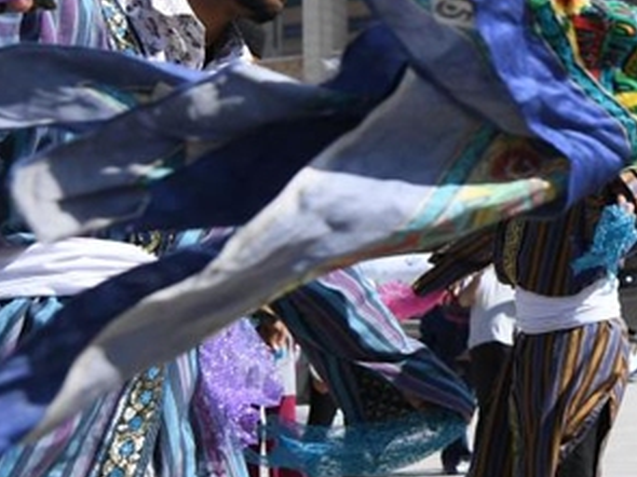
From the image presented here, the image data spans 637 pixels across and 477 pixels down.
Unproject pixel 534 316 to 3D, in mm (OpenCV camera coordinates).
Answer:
(587, 211, 3860)

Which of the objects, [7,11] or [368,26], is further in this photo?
[7,11]

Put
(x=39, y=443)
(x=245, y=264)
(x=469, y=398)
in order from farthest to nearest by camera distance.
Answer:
(x=469, y=398) > (x=39, y=443) > (x=245, y=264)

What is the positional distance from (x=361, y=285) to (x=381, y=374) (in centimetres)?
13

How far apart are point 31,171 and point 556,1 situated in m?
0.44

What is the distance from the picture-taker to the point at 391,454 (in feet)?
6.85

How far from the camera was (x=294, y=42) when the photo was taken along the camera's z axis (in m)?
26.7

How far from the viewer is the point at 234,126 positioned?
3.53 ft

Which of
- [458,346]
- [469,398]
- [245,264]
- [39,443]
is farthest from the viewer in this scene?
[458,346]

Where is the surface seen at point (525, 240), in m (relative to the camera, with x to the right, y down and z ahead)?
(0.55, 0.01, 3.79)

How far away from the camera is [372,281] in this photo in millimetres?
2178

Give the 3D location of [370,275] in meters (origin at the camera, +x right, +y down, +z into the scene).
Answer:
(0.08, 0.06, 2.24)

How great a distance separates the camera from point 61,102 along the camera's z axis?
1.18 meters

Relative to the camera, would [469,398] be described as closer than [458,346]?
Yes

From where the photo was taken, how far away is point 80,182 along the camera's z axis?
3.49 feet

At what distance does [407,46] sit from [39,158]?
0.28 m

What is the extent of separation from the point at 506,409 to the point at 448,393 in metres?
1.86

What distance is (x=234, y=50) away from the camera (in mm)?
2208

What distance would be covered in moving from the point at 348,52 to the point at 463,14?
96mm

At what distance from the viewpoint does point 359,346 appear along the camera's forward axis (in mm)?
2056

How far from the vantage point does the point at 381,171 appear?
1024 millimetres

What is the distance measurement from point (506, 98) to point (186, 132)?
243mm

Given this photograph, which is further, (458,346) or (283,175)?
(458,346)
